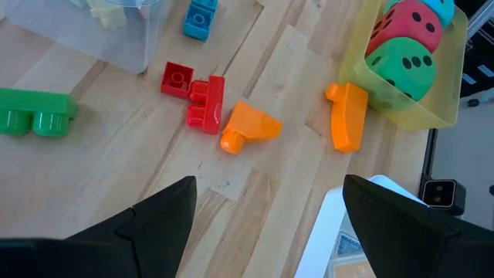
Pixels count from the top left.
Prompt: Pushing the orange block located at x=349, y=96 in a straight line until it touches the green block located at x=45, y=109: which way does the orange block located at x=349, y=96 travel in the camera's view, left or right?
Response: Left

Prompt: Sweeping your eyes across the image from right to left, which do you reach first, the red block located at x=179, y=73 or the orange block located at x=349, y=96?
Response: The orange block

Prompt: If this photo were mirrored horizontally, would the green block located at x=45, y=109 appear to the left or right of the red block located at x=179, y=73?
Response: Right

